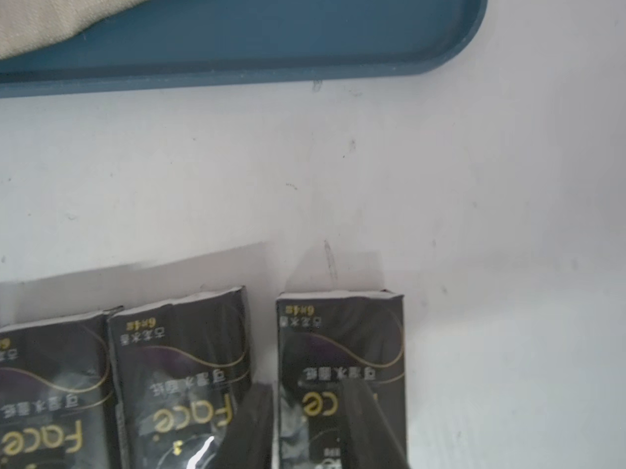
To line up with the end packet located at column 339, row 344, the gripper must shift right.
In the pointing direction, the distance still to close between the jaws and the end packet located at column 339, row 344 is 2 centimetres.
